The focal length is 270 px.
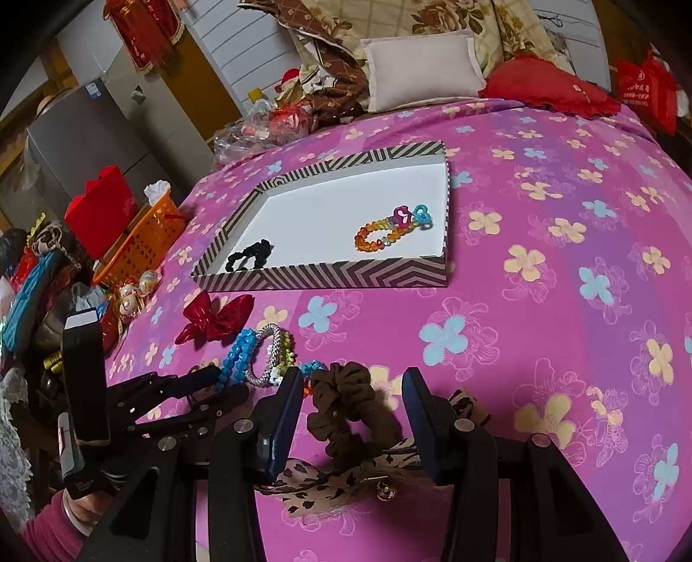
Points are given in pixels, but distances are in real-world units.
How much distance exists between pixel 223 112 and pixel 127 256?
1.07 meters

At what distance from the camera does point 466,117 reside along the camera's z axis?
0.40m

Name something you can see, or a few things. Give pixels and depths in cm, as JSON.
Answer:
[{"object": "striped tray", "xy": [329, 276], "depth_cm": 23.5}, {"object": "brown scrunchie", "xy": [346, 404], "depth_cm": 16.3}]

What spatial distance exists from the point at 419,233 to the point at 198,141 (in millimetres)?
1618

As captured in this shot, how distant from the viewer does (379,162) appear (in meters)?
0.34

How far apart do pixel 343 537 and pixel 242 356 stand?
17.7cm

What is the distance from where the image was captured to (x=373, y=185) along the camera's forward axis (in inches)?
13.34

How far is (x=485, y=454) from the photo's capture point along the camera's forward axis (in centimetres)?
6.1

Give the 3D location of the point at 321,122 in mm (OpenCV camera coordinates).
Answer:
(-95, -664, 791)

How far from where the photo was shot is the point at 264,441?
0.238ft

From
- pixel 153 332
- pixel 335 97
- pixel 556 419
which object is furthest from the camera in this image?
pixel 335 97

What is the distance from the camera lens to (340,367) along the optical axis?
7.38 inches

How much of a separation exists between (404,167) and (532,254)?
229 millimetres

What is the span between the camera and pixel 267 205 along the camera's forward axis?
43.3 centimetres

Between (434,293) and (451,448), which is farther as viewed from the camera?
(434,293)

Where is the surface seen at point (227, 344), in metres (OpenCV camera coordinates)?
(-0.132, 0.041, 0.269)

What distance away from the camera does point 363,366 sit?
7.38 inches

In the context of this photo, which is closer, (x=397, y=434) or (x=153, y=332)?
(x=397, y=434)
